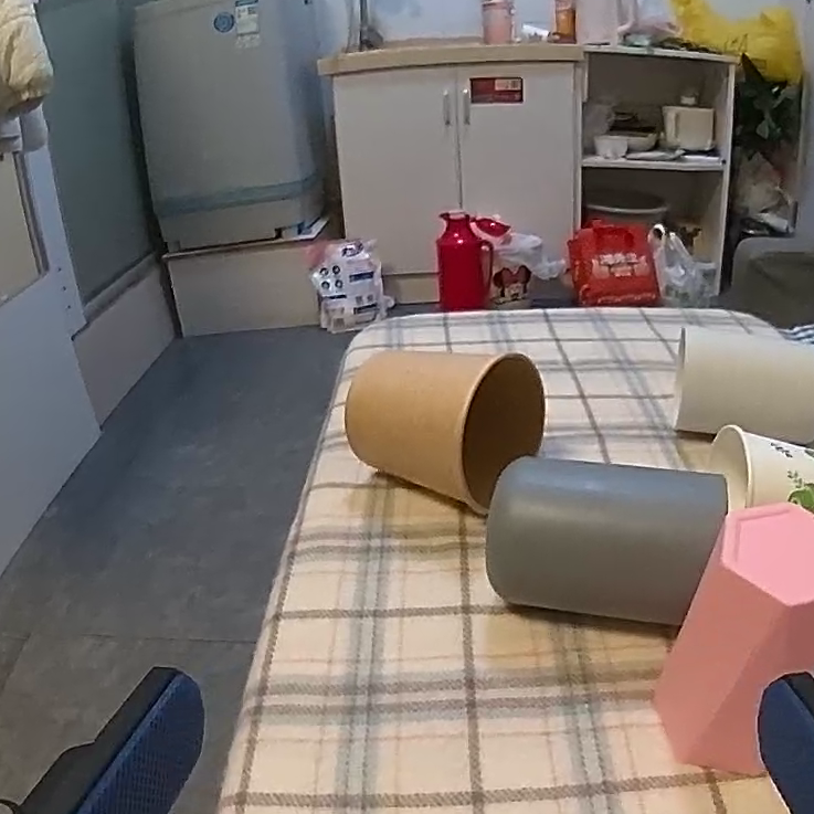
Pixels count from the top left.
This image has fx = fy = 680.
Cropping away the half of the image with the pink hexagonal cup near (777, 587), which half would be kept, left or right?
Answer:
left
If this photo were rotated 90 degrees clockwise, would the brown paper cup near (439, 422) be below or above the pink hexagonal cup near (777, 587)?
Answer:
above
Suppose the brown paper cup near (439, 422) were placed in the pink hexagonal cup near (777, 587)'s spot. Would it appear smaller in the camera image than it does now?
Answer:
no
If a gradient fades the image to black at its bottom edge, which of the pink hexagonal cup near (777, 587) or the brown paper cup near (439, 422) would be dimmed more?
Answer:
the pink hexagonal cup
